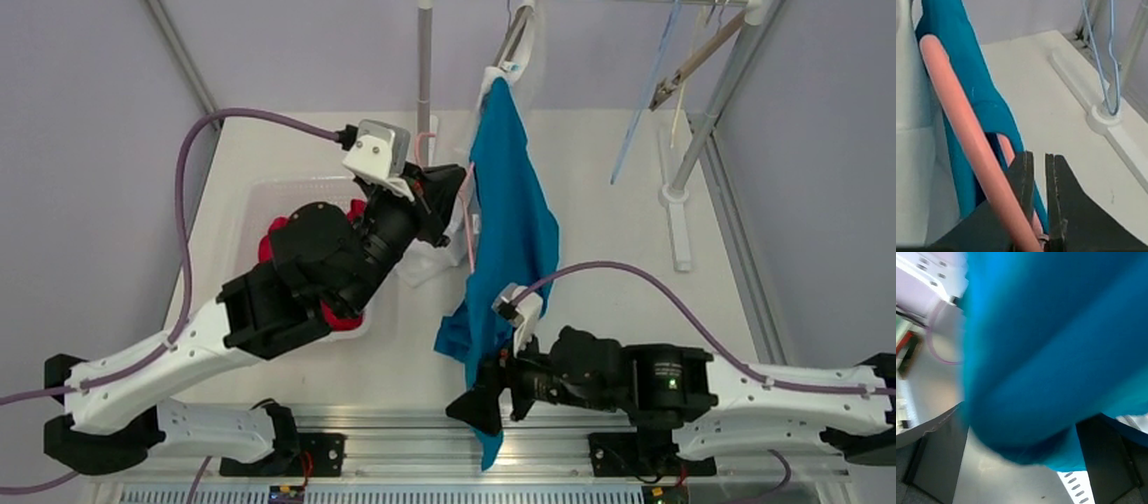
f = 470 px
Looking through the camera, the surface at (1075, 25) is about 104.4 centimetres away.
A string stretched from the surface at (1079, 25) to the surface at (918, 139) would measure 77.5 centimetres.
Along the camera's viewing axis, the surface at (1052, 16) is 98.6 centimetres out.
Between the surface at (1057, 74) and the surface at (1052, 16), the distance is 14.6 centimetres.
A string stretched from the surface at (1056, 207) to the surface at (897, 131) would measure 24.4 centimetres.
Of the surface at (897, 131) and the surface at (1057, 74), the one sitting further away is the surface at (1057, 74).
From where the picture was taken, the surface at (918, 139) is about 33.2 centimetres away.
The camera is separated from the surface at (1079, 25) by 104.3 centimetres.
